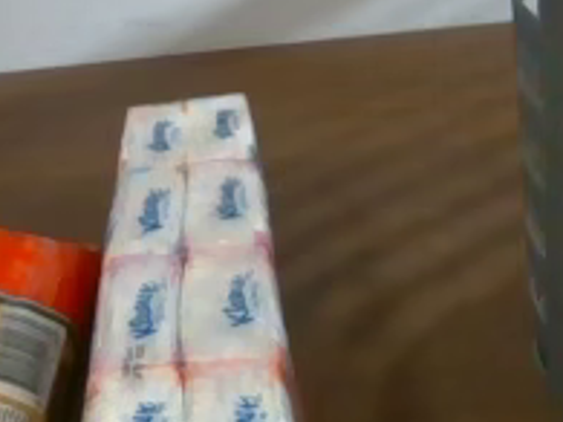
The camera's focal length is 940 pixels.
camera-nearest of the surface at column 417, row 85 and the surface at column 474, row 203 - The surface at column 474, row 203
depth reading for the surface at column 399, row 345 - 14.6 inches
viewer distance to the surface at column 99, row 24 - 23.9 inches
